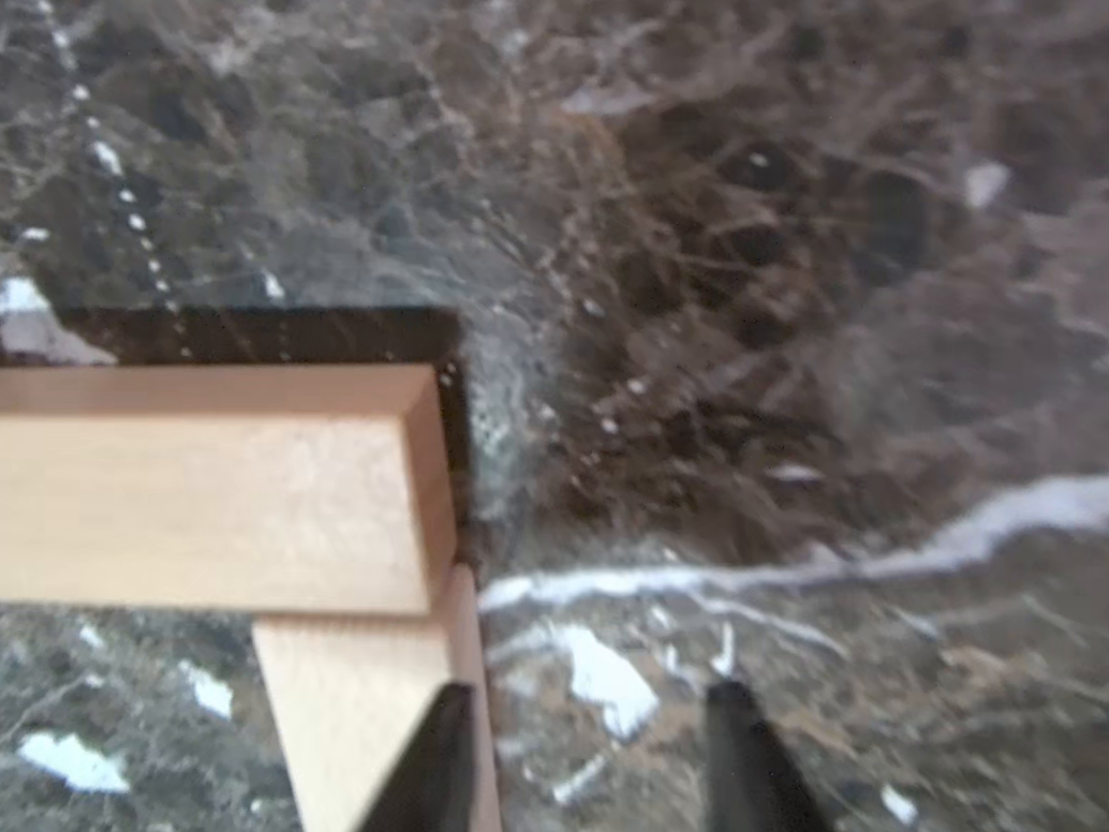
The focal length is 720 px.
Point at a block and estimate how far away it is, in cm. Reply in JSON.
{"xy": [254, 489], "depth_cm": 9.3}
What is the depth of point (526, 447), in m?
0.10
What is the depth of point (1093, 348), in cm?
9.1
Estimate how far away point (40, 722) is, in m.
0.14
